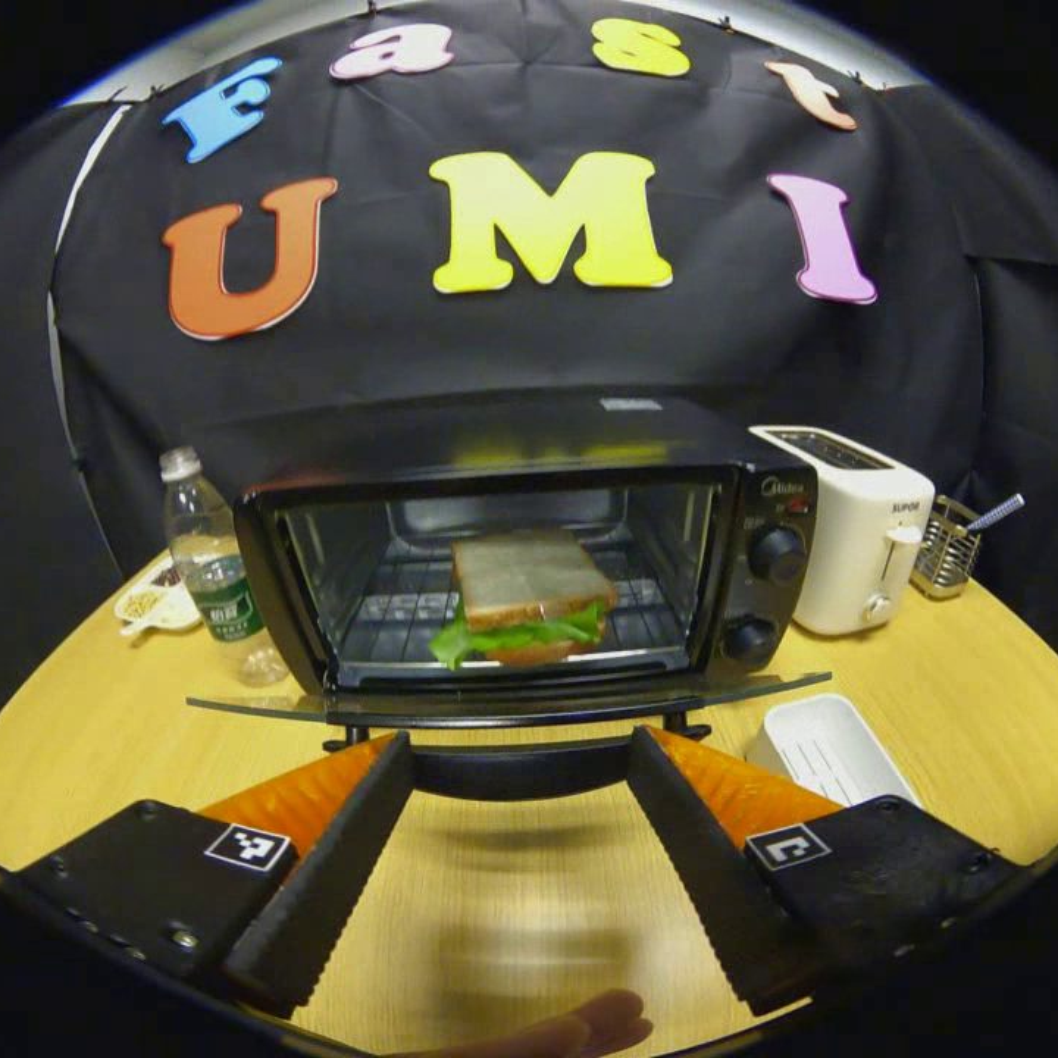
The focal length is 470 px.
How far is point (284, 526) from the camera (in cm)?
23.8
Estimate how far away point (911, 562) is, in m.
0.290
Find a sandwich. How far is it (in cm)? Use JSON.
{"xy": [537, 604], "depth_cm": 27.5}
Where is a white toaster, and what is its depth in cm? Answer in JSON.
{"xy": [876, 494], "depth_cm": 27.3}
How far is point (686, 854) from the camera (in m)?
0.084
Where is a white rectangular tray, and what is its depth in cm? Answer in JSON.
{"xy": [817, 747], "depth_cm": 23.4}
